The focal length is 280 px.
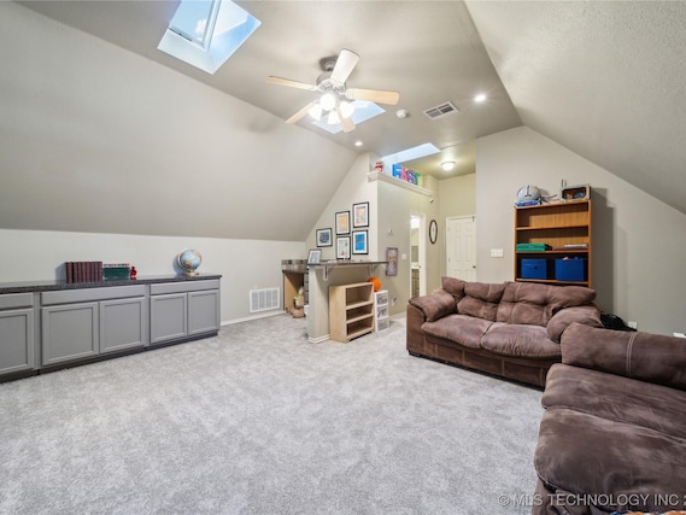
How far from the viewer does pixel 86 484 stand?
1.38 m

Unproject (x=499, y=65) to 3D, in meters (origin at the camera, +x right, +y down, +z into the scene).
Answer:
(1.42, -1.74, 2.58)

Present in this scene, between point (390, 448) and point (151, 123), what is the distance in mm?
3839

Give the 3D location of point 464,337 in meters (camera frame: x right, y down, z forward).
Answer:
(1.20, 0.79, 2.81)

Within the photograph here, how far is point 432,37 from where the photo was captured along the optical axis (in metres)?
2.40

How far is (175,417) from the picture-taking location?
198cm

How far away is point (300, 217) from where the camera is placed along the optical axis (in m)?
5.63

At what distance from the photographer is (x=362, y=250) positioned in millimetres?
5155

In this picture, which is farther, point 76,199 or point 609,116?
point 76,199

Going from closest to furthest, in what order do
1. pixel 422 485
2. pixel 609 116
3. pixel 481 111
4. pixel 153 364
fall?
1. pixel 422 485
2. pixel 609 116
3. pixel 153 364
4. pixel 481 111

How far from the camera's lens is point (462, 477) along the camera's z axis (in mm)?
1513

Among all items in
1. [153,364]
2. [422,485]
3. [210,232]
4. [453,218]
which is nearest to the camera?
[422,485]

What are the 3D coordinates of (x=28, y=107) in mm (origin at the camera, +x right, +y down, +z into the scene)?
(-2860, -1353, 2401)

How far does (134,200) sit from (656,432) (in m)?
4.88

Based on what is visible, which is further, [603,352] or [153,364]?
[153,364]

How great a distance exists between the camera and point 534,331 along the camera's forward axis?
2684 mm

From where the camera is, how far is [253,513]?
126 cm

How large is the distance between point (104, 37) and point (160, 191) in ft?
5.58

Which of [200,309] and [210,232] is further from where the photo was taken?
[210,232]

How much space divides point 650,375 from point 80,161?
201 inches

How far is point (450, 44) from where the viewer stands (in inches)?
97.3

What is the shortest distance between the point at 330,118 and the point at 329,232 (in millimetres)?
2916

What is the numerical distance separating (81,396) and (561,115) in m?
5.16
